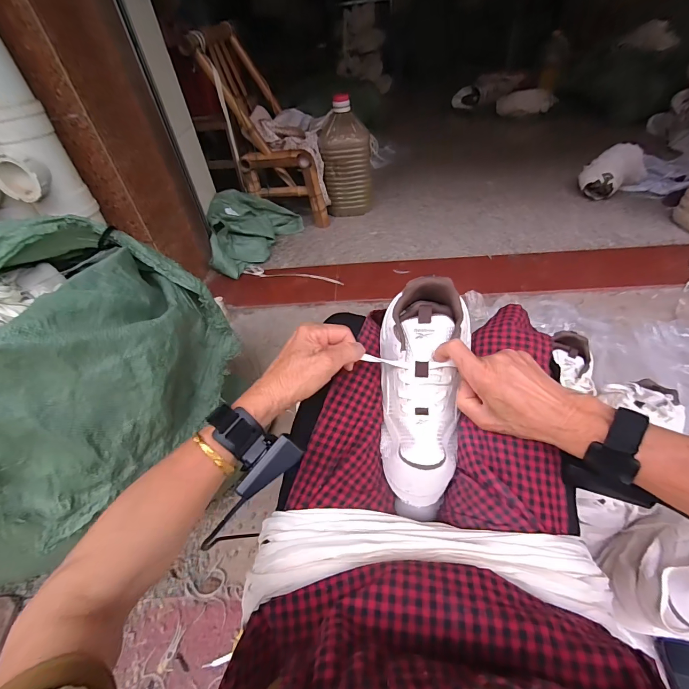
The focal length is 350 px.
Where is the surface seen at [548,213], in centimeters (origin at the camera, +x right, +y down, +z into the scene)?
(75.6, -48.5, 129.0)

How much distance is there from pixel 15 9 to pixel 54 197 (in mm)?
314

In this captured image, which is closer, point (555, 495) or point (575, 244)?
point (555, 495)

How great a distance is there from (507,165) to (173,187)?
146.4cm

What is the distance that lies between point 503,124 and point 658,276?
152.9cm

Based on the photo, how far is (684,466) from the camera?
0.864ft

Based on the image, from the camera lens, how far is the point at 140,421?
1.721ft

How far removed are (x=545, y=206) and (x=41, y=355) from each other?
154.8cm

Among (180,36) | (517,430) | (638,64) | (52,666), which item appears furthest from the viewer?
(638,64)

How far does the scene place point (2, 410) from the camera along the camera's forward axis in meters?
0.41

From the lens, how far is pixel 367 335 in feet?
1.49

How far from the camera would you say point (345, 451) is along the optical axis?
15.63 inches

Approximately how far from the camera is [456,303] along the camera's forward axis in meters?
0.44

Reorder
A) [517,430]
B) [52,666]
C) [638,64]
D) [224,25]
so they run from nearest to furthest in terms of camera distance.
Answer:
[52,666], [517,430], [224,25], [638,64]

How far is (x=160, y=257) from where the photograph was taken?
64.2cm

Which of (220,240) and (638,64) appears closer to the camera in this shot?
(220,240)

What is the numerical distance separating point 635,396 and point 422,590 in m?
0.64

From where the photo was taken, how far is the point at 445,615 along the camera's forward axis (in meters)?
0.26

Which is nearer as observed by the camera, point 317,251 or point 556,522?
point 556,522

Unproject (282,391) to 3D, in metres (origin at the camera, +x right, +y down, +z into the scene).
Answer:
(-0.060, 0.045, 0.340)

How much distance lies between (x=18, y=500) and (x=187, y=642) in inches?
16.08

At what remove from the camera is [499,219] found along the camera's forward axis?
1.31 m

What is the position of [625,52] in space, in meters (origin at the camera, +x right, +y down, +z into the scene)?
(1.344, -1.397, 1.667)
